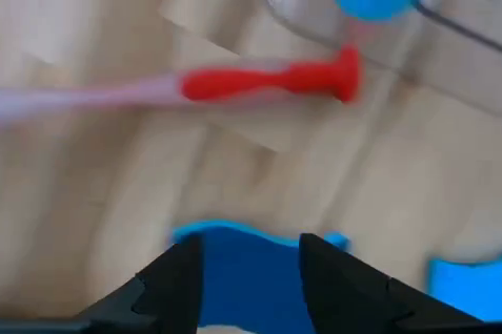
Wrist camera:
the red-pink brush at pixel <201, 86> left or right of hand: Left.
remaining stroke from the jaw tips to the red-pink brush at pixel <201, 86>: 9.3 cm.
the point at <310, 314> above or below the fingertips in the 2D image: Below.
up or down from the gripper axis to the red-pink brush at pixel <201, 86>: Up.
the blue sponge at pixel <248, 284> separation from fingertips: 11.1 cm.
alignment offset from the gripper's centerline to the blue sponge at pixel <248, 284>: 0.4 cm right, 7.1 cm down.
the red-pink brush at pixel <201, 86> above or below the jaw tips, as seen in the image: Above.
